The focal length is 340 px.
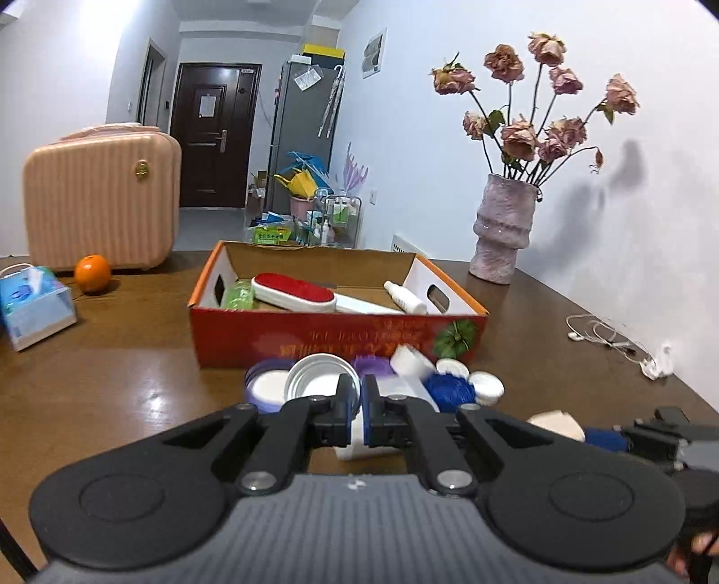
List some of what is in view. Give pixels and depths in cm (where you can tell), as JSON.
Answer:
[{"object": "orange cardboard box", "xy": [337, 341], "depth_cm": 33.4}, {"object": "white bottle", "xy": [405, 296], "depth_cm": 50.0}, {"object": "metal lid", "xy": [321, 379]}, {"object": "tissue pack", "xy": [33, 306]}, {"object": "pink suitcase", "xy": [98, 198], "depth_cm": 39.6}, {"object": "white translucent container", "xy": [355, 443]}]

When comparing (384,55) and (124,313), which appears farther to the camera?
(384,55)

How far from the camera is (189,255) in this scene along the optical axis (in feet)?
1.941

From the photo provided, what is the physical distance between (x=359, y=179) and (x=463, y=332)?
6.603 ft

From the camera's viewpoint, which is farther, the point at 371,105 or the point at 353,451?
the point at 371,105

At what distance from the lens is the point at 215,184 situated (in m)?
4.158

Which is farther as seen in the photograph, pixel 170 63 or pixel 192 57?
pixel 192 57

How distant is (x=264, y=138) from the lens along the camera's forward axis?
13.459 feet

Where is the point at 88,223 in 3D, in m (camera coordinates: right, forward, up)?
(-0.439, 0.403, 0.124)

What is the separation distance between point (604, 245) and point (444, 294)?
48.3 cm

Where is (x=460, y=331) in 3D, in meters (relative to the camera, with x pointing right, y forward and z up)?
(0.116, 0.368, -0.035)

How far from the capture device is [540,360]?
1.402 feet

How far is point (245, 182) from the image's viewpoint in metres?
4.295

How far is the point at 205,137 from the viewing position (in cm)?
381.4

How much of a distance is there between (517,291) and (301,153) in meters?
2.416

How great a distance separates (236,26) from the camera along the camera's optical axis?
9.878 feet

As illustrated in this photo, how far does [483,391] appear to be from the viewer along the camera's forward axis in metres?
0.326

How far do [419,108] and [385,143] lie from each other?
0.401m
